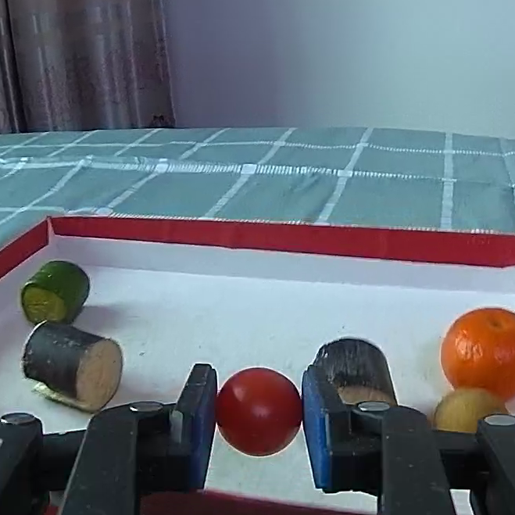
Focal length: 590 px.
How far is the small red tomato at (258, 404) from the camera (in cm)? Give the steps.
True size ≈ 2.0 cm
Endpoints: (258, 367), (258, 456)
Size in pixels = 456 - 367 = 89 px
Distance from the camera = focal length * true size / size in pixels = 590 * 2.0 / 89 = 13.3 cm
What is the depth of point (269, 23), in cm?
123.5
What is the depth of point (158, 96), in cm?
144.4
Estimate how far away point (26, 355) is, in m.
0.241
